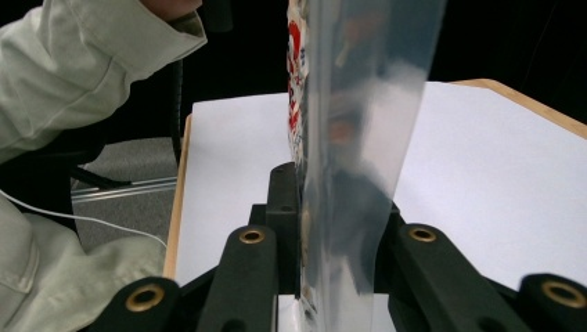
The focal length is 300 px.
Operator: Quick one: depth of the bag at (x=360, y=139) (m)? No need to be exact. Answer in JSON.
Robot: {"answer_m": 0.06}
Operator: Quick one: depth of pixel (x=152, y=46) (m)? No need to be exact. Answer in JSON.
Robot: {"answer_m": 0.28}
Operator: Quick one: depth of pixel (x=125, y=57) (m)? No need to be exact. Answer in JSON.
Robot: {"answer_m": 0.29}
Operator: Quick one: depth of pixel (x=468, y=127) (m)? No need to be exact. Answer in JSON.
Robot: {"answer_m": 0.42}
Operator: Quick one: depth of pixel (x=346, y=83) (m)? No need to be exact. Answer in JSON.
Robot: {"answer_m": 0.05}
Operator: Quick one: depth of pixel (x=61, y=240) (m)? No need to be exact. Answer in JSON.
Robot: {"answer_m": 0.35}
